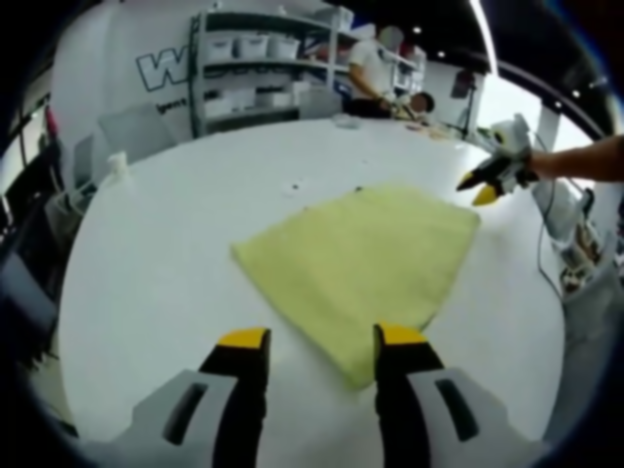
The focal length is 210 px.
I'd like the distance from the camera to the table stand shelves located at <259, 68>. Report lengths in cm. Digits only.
189.2

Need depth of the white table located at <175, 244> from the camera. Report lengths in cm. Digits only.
23.4

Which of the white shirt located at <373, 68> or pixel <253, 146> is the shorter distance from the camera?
pixel <253, 146>

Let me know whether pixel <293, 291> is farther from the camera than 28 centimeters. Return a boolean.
False

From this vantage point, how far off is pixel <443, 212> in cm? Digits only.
33.2

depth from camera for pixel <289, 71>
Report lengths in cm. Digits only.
216.3

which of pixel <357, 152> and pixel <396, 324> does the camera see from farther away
pixel <357, 152>

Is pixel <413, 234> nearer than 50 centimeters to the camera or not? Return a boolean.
True

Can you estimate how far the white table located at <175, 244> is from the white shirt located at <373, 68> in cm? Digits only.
158.7

